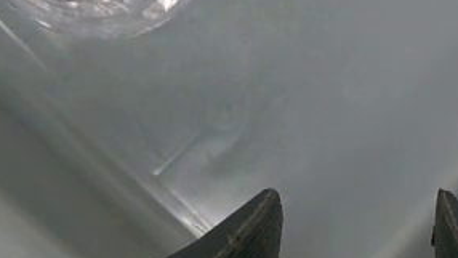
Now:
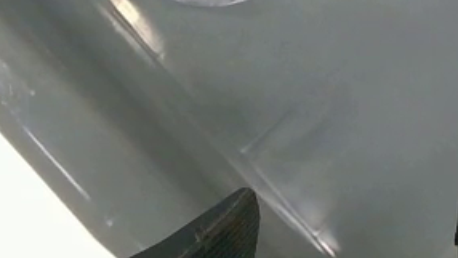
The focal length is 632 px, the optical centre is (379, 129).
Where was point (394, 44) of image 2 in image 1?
[314, 54]
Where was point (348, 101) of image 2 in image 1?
[267, 115]
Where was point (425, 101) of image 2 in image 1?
[347, 111]
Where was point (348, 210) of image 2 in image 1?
hidden
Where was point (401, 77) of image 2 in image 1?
[321, 88]
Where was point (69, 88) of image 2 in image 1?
out of view
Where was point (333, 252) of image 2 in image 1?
out of view
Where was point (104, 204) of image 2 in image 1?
out of view
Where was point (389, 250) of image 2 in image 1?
out of view
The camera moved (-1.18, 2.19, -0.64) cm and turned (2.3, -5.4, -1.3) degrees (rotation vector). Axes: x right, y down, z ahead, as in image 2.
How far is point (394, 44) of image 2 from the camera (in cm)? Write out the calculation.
Same point in image 1: (314, 54)
Lens distortion: small
Corrected for the turn = (314, 54) rotated by (-2.3, 5.4, 1.3) degrees = (375, 79)
Parallax in y = 79 - 44 = 35 px
Pixels from centre = 79 - 129 = -50 px
Depth = (focal length * move down - pixels from centre * move ahead) / parallax = (632 * 2.19 - (-50) * (-0.64)) / 35 = (1384.08 - 32) / 35 = 1352.08 / 35 = 38.6 cm
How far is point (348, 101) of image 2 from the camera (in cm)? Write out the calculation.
Same point in image 1: (267, 115)
Lens distortion: small
Corrected for the turn = (267, 115) rotated by (-2.3, 5.4, 1.3) degrees = (328, 139)
Parallax in y = 139 - 101 = 38 px
Pixels from centre = 139 - 129 = 10 px
Depth = (focal length * move down - pixels from centre * move ahead) / parallax = (632 * 2.19 - 10 * (-0.64)) / 38 = (1384.08 - (-6.4)) / 38 = 1390.48 / 38 = 36.6 cm
